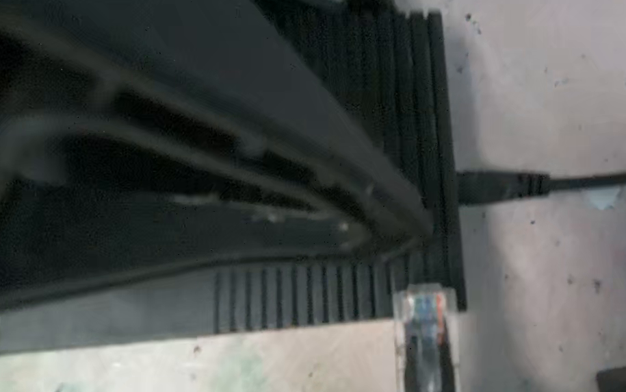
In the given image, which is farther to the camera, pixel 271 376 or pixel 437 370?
pixel 271 376

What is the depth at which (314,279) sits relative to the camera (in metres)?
0.101

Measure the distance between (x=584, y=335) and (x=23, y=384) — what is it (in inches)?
5.43

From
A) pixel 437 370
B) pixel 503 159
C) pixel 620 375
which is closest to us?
pixel 437 370

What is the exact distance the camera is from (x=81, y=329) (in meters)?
0.109

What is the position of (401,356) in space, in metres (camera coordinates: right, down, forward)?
(0.017, 0.027, 0.083)

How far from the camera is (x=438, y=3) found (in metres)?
0.135

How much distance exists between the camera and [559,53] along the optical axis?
12.9cm

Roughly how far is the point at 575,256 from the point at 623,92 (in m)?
0.051

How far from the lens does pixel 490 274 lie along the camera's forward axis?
0.118m

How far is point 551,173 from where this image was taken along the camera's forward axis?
0.122 metres

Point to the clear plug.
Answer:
(427, 354)

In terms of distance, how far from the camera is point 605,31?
0.128 metres

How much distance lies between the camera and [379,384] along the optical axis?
116mm

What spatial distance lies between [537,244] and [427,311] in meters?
0.055

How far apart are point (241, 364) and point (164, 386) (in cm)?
1.8

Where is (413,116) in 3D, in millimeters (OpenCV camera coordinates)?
(23, -17, 102)

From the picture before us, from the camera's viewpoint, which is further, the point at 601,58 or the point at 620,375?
the point at 601,58
